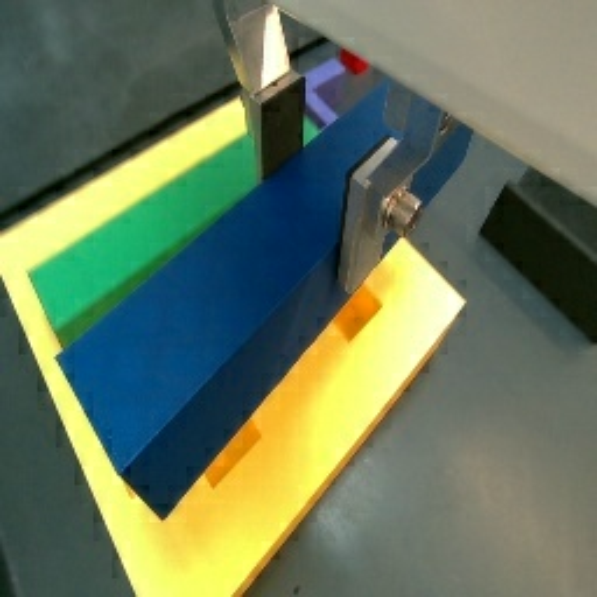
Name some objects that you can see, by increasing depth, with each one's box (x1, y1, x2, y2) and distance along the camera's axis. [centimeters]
- green block: [30, 135, 257, 347]; 20.1 cm
- yellow board: [0, 103, 464, 597]; 20.5 cm
- black block: [480, 170, 597, 343]; 30.2 cm
- purple plastic part: [305, 58, 345, 128]; 36.7 cm
- red block: [340, 49, 368, 75]; 46.2 cm

